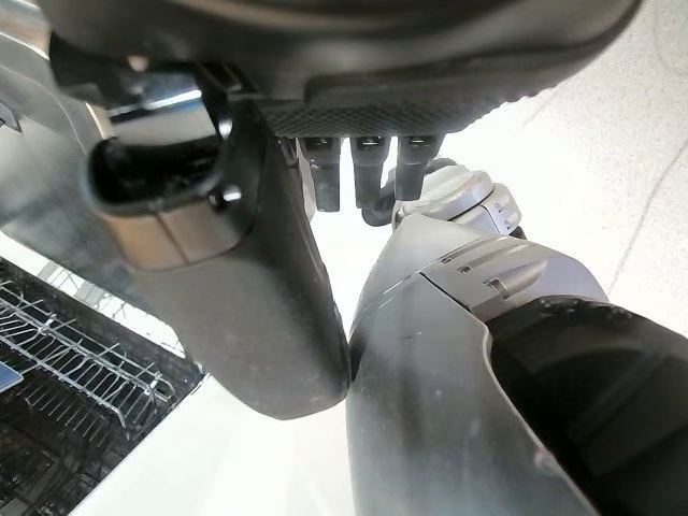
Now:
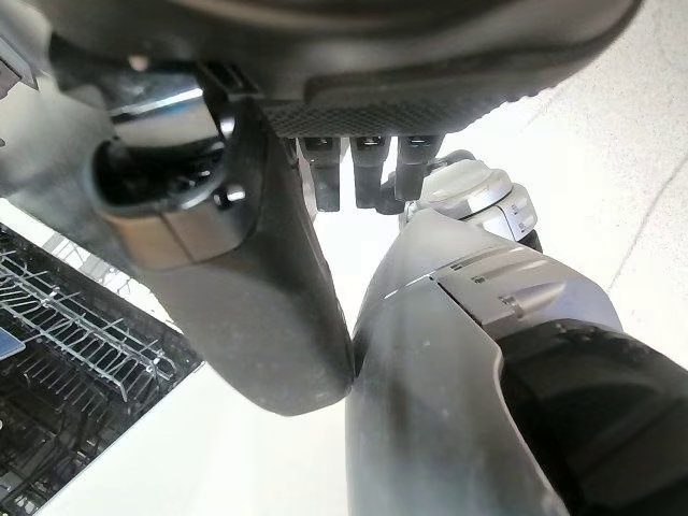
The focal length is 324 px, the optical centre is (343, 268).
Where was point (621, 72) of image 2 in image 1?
[598, 78]
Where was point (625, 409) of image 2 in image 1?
on the gripper
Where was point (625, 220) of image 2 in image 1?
[611, 222]
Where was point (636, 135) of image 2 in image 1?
[617, 139]
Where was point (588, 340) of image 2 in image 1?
on the gripper
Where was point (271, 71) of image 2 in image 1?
on the gripper
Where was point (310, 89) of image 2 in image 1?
on the gripper
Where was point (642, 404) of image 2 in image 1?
on the gripper
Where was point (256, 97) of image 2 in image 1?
on the gripper
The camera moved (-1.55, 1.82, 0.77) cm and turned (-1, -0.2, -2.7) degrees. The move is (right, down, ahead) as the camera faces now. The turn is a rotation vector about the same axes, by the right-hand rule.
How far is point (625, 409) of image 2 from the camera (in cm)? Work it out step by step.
In image 1: it moves with the camera, so can't triangulate
Depth by eye ≈ 5.5 cm
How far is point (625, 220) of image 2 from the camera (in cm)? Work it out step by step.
In image 1: (611, 222)
Lens distortion: small
Corrected for the turn = (611, 222) rotated by (1, 0.2, 2.7) degrees = (616, 229)
Shift in x = 616 − 625 = -9 px, too small to triangulate
Depth by eye ≈ 69.2 cm
